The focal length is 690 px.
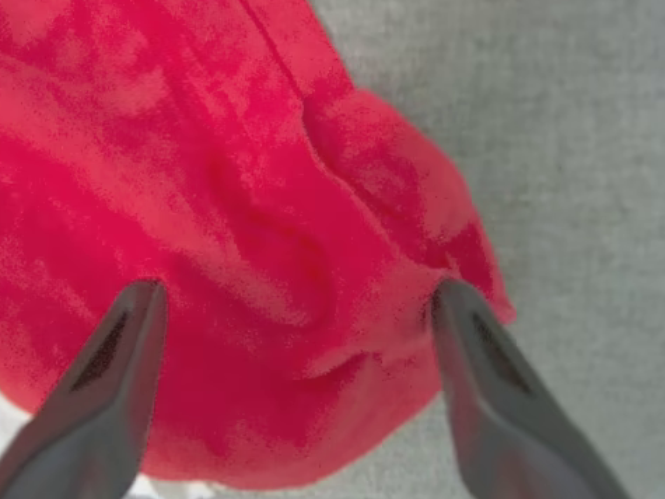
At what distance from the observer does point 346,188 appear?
11.8cm

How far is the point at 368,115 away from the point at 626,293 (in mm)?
62

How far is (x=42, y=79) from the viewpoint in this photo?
0.120m

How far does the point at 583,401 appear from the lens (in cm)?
14.5

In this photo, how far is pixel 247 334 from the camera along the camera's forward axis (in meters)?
0.124

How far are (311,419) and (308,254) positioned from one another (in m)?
0.030

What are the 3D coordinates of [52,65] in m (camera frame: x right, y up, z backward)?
(-0.051, 0.034, -0.121)

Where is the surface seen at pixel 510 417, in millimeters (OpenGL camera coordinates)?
(21, -19, -80)

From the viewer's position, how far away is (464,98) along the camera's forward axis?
126 mm

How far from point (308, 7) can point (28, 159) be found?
56 mm

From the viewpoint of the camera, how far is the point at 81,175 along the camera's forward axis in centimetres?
11.9

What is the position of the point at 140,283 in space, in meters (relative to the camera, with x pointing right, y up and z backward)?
(-0.029, -0.005, -0.102)

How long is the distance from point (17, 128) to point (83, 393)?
5.9cm

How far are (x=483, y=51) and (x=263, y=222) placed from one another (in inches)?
1.95

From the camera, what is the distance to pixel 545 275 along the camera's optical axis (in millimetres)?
137

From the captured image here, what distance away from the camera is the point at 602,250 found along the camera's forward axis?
13.5 cm

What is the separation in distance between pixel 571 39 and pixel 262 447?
9.0 cm

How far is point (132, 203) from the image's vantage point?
0.392 feet
